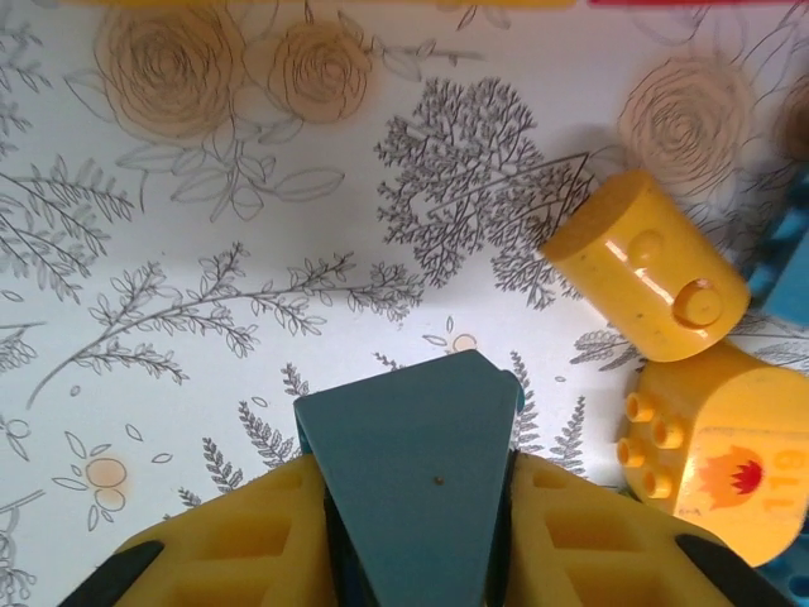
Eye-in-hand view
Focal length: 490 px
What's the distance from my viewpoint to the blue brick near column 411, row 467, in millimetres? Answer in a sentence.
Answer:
The distance between the lens and the blue brick near column 411, row 467 is 76 mm.
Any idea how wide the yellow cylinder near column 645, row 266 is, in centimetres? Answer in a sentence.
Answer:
The real-world width of the yellow cylinder near column 645, row 266 is close to 3.2 cm.
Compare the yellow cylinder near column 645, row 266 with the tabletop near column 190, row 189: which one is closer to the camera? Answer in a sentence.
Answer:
For the yellow cylinder near column 645, row 266 versus the tabletop near column 190, row 189, closer to the camera is the yellow cylinder.
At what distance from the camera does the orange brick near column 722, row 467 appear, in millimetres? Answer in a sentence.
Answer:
From the lens, the orange brick near column 722, row 467 is about 134 mm away.
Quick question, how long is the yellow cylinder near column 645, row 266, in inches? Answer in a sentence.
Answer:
Based on the photo, the length of the yellow cylinder near column 645, row 266 is estimated at 2.0 in.
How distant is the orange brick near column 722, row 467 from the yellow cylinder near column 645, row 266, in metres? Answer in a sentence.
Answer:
The Euclidean distance from the yellow cylinder near column 645, row 266 to the orange brick near column 722, row 467 measures 0.062 m.
